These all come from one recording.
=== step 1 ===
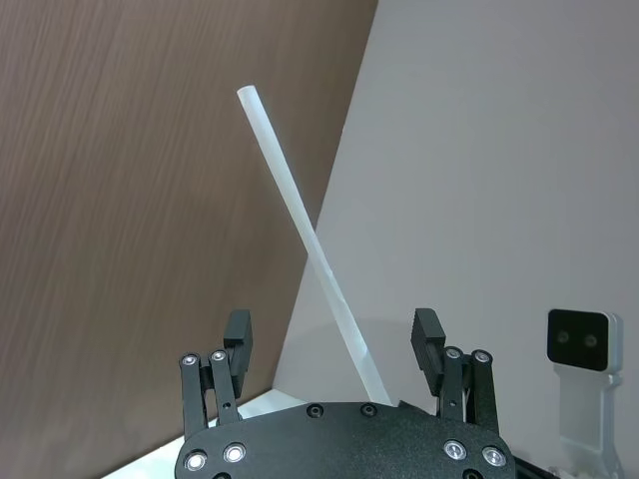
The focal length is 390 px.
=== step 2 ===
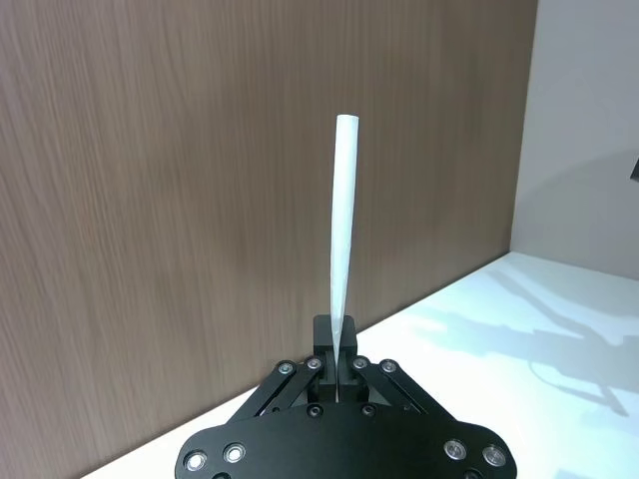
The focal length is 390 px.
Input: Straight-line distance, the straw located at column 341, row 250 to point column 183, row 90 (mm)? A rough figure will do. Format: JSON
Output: {"estimate_mm": 244}
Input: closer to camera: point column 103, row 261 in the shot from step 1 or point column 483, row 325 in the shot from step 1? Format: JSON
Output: {"estimate": "point column 103, row 261 in the shot from step 1"}
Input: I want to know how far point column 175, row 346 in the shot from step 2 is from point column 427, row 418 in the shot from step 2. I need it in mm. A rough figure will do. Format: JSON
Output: {"estimate_mm": 299}
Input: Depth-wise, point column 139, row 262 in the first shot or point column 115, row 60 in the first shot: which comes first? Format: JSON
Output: {"estimate": "point column 115, row 60 in the first shot"}
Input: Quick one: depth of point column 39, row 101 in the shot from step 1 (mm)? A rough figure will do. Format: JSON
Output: {"estimate_mm": 309}
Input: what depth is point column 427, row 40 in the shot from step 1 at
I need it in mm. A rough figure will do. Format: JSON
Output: {"estimate_mm": 782}
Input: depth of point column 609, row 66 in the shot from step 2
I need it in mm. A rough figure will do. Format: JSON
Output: {"estimate_mm": 615}
